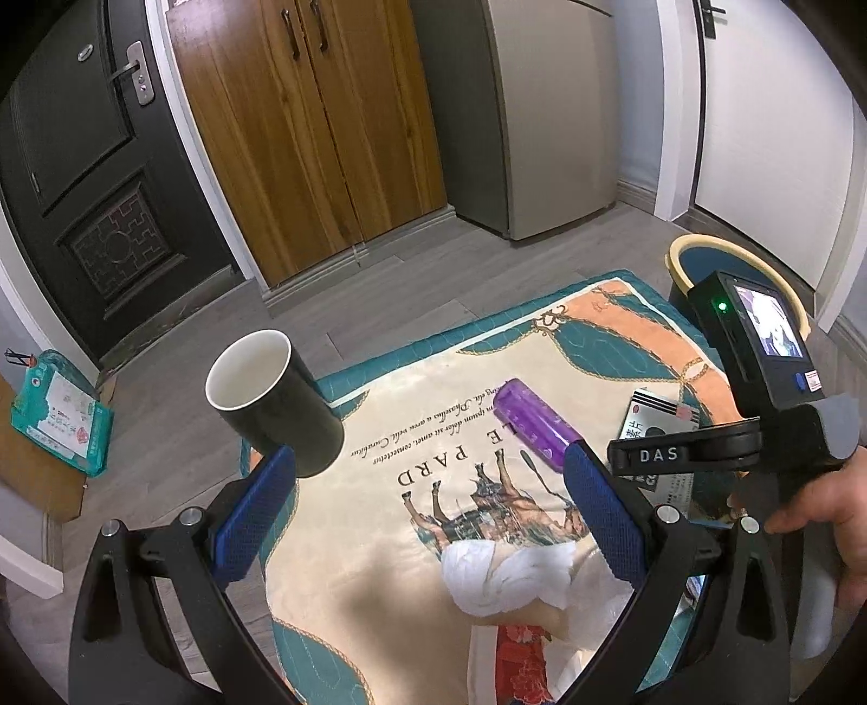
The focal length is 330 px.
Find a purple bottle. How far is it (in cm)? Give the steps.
Location: (534, 420)
Edges: (522, 439), (551, 408)
Size in the image = √((551 - 522)² + (439 - 408)²) = 42 px
True size ≈ 3.4 cm
Distance from the camera = focal length · true size / size in the image = 330 · 3.4 / 42 = 26.7 cm
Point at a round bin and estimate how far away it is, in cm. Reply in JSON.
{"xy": [693, 258], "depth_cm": 40.1}
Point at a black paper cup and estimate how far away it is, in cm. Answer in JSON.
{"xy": [278, 400], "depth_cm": 21.5}
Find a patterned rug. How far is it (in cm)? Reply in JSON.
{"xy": [438, 569], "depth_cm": 20.7}
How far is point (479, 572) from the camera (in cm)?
19.2
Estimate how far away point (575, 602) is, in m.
0.162
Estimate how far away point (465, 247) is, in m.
0.947
